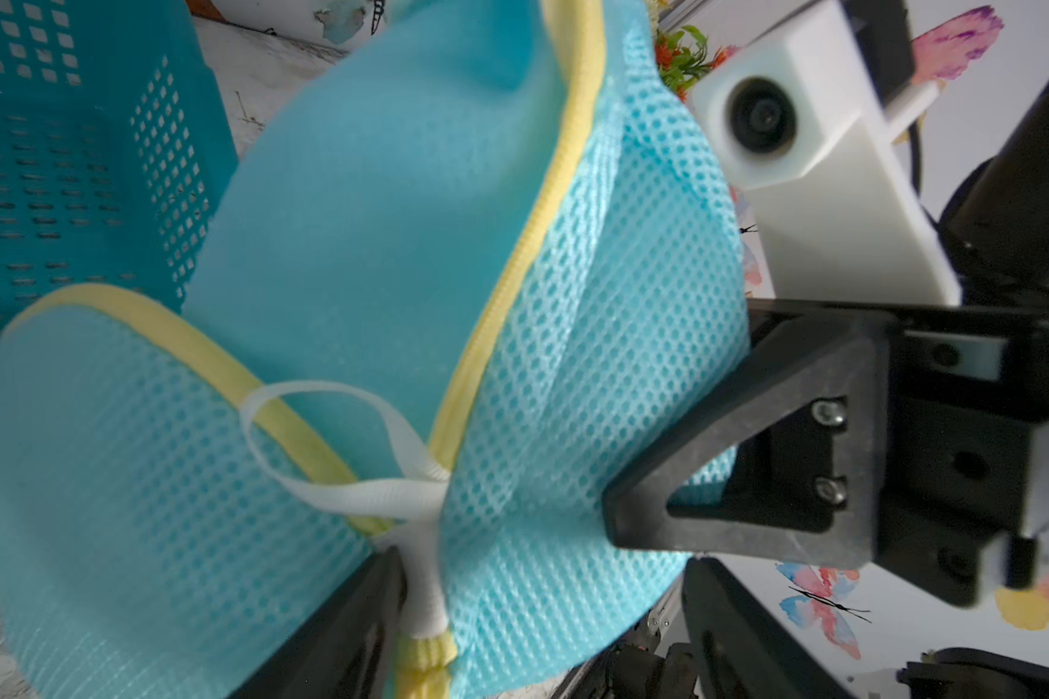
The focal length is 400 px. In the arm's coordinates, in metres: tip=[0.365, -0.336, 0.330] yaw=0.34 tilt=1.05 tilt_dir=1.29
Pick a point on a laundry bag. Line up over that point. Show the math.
Laundry bag: pixel (480, 148)
Where the gripper would land: (540, 575)
Offset right in the picture ≈ -0.036 m
Offset up in the picture ≈ 0.081 m
Picture right, in the arm's axes = (cos(yaw), sin(yaw)) = (cos(0.34), sin(0.34)) = (0.943, 0.333)
Picture up, in the arm's axes = (-sin(yaw), cos(yaw)) = (-0.333, 0.943)
Move = offset right * picture right + offset up * picture up = -0.036 * (0.943, 0.333) + 0.081 * (-0.333, 0.943) = (-0.061, 0.064) m
New position = tip + move = (0.365, -0.336) + (-0.061, 0.064) = (0.304, -0.272) m
Length of the move = sqrt((-0.061)^2 + 0.064^2) = 0.088 m
Lined up before moving (within 0.02 m)? 0.088 >= 0.02, so no
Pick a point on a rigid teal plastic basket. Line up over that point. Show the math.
Rigid teal plastic basket: pixel (97, 148)
Where the gripper would land: (540, 575)
Offset right in the picture ≈ -0.133 m
Offset up in the picture ≈ 0.230 m
Picture right, in the arm's axes = (cos(yaw), sin(yaw)) = (cos(0.34), sin(0.34)) = (0.943, 0.333)
Picture up, in the arm's axes = (-sin(yaw), cos(yaw)) = (-0.333, 0.943)
Move = offset right * picture right + offset up * picture up = -0.133 * (0.943, 0.333) + 0.230 * (-0.333, 0.943) = (-0.202, 0.173) m
New position = tip + move = (0.365, -0.336) + (-0.202, 0.173) = (0.163, -0.163) m
Length of the move = sqrt((-0.202)^2 + 0.173^2) = 0.266 m
Lined up before moving (within 0.02 m)? 0.266 >= 0.02, so no
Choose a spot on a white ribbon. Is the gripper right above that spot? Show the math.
White ribbon: pixel (420, 502)
Where the gripper would land: (540, 575)
Offset right in the picture ≈ -0.032 m
Offset up in the picture ≈ 0.017 m
Picture right, in the arm's axes = (cos(yaw), sin(yaw)) = (cos(0.34), sin(0.34)) = (0.943, 0.333)
Picture up, in the arm's axes = (-sin(yaw), cos(yaw)) = (-0.333, 0.943)
Move = offset right * picture right + offset up * picture up = -0.032 * (0.943, 0.333) + 0.017 * (-0.333, 0.943) = (-0.036, 0.005) m
New position = tip + move = (0.365, -0.336) + (-0.036, 0.005) = (0.329, -0.331) m
Length of the move = sqrt((-0.036)^2 + 0.005^2) = 0.036 m
Lined up (within 0.02 m)? 0.036 >= 0.02, so no
